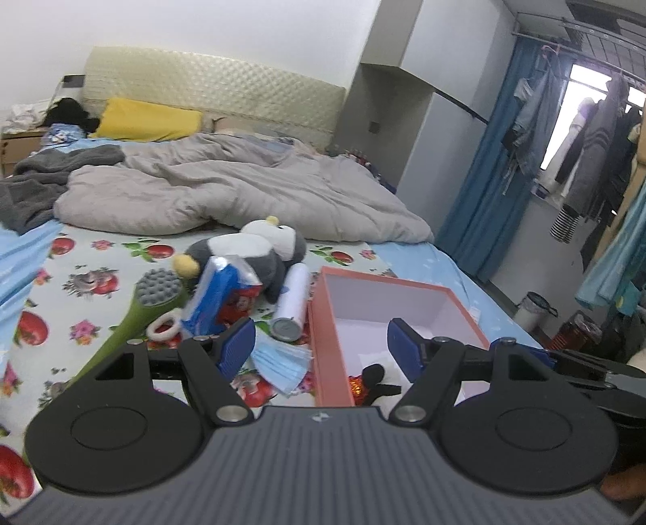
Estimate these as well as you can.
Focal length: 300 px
**Please compare the surface at column 199, row 61 and the surface at column 540, row 341 and say which is nearer to the camera. Answer in a sentence.**
Between the surface at column 199, row 61 and the surface at column 540, row 341, the one closer to the camera is the surface at column 199, row 61.

**How much distance separates the camera from the surface at column 194, row 54? A rough figure will do. Answer in a sentence.**
The distance between the lens and the surface at column 194, row 54 is 147 cm.

**The surface at column 233, row 120 is how far from the camera? A rough figure will do. Answer in a sentence.**
By my estimate, the surface at column 233, row 120 is 177 cm from the camera.

**From the camera's point of view, is the surface at column 273, row 301 more than 100 cm away? True or false?**
False

**Find out if the surface at column 549, row 223 is farther than 80 cm from the camera
True or false?**
True

**How far is the surface at column 233, row 120 to the surface at column 179, row 179? A rough figure will do. Answer in a sentence.**
A straight line from the surface at column 233, row 120 to the surface at column 179, row 179 would be 116 cm long.

